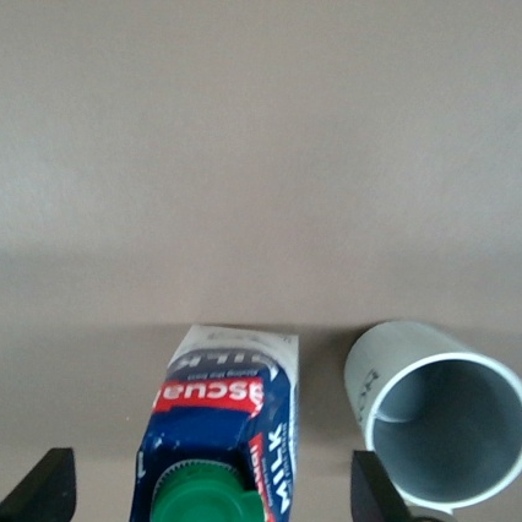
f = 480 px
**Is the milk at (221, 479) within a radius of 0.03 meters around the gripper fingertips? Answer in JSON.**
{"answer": true}

